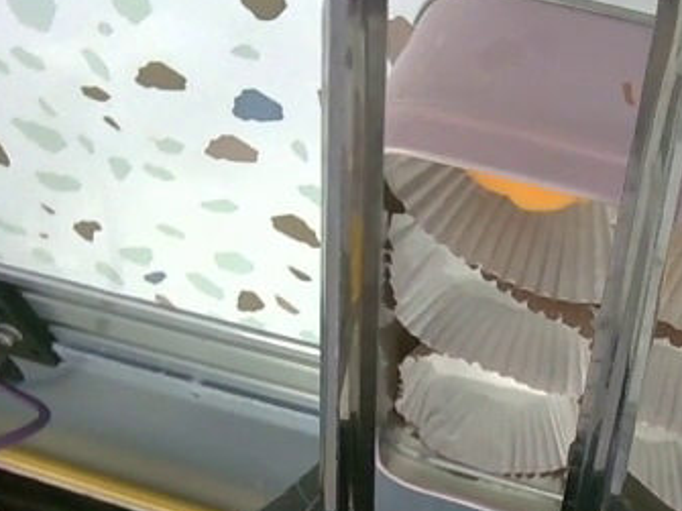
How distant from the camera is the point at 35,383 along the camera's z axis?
549mm

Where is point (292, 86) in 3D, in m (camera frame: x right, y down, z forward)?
(-0.013, -0.048, 0.246)

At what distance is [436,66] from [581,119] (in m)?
0.034

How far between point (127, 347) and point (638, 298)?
38.8 centimetres

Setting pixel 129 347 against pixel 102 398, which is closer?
pixel 129 347

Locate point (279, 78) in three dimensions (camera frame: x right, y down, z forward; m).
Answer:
(-0.017, -0.050, 0.246)

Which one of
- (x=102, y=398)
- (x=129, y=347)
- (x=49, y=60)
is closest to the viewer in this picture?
(x=49, y=60)

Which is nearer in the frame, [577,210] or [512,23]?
[512,23]

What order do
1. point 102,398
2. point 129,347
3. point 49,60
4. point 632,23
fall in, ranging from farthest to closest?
point 102,398 → point 129,347 → point 49,60 → point 632,23

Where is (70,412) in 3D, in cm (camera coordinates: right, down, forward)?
(-18.2, 10.8, 57.1)

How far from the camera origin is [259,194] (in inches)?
11.59

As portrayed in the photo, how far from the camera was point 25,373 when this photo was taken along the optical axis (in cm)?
54.2

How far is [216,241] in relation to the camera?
0.332 m

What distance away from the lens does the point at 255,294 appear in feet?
1.160

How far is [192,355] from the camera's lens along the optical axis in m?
0.427

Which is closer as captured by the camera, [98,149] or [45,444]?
[98,149]

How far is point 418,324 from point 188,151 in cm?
9.9

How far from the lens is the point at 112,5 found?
0.827 feet

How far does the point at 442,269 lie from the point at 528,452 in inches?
3.62

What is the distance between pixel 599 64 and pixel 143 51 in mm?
147

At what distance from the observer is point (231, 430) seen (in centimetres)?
48.3

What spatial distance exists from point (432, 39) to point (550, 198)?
5.0 centimetres

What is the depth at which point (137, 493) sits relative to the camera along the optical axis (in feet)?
2.123
